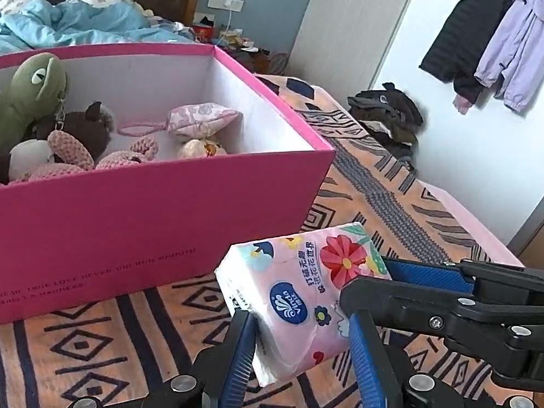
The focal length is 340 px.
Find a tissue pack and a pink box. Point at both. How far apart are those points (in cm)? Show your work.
Tissue pack: pixel (303, 297), depth ≈ 12.7 cm
Pink box: pixel (110, 226), depth ≈ 16.4 cm
Offset across the image ≈ 11.0 cm
Depth offset = 16.4 − 12.7 = 3.7 cm
Total distance = √(offset across the image² + depth offset²) = √(11.0² + 3.7²) = 11.6 cm
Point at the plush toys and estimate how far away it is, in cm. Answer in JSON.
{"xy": [35, 131], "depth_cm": 22.0}
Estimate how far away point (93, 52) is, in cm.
26.3
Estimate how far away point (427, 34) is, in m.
1.492
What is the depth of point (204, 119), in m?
0.307
